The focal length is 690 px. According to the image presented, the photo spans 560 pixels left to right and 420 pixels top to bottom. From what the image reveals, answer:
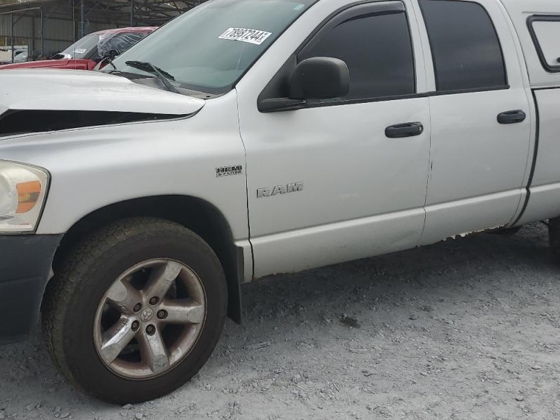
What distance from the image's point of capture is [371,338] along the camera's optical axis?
12.6 ft

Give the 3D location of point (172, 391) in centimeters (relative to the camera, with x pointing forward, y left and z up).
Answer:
(315, 49, -82)

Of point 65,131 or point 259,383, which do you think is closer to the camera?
point 65,131

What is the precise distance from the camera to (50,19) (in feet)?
138

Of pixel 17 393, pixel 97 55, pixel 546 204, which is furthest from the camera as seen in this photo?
pixel 97 55

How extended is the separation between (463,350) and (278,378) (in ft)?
3.47

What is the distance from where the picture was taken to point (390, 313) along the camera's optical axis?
165 inches

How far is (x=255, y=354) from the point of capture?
359 cm

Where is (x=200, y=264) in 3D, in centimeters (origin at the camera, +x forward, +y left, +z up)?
(308, 35, -24)

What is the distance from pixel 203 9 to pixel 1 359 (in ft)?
7.55

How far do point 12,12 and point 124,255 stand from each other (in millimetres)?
44351

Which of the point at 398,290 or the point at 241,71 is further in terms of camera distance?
the point at 398,290

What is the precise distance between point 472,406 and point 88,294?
177 cm

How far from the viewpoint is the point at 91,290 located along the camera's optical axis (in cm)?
280

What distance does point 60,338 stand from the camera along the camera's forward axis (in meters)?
2.80

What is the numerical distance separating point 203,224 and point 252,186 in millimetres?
312

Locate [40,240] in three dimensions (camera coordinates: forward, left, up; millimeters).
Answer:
(2666, 928, -120)

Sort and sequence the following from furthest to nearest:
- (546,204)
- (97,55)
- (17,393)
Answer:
(97,55)
(546,204)
(17,393)

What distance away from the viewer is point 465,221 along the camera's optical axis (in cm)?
410

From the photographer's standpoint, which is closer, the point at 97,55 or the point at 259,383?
the point at 259,383

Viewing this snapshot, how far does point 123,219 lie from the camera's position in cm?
296

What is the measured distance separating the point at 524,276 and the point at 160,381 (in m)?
2.92

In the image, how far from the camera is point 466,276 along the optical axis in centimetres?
488
